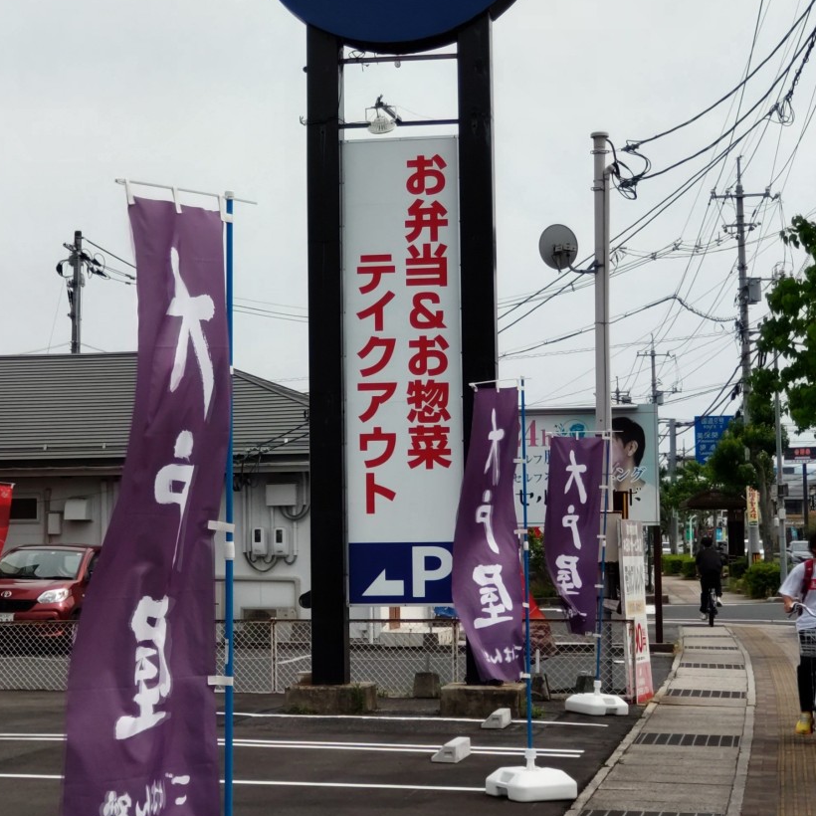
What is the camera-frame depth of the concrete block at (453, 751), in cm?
1112.5
